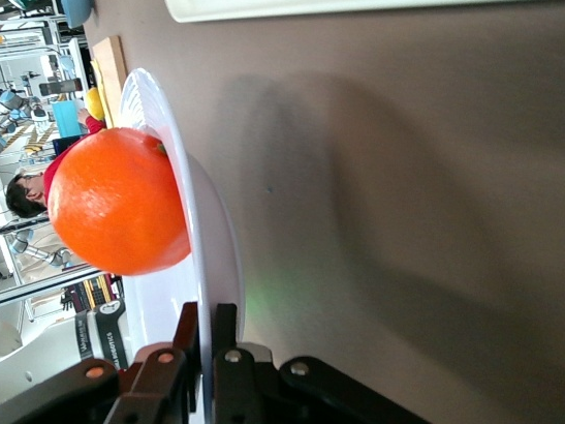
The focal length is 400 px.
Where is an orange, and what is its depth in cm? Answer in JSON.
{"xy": [116, 212], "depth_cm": 16.6}
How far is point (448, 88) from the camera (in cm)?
12.6
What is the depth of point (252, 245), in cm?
31.5
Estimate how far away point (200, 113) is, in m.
0.359
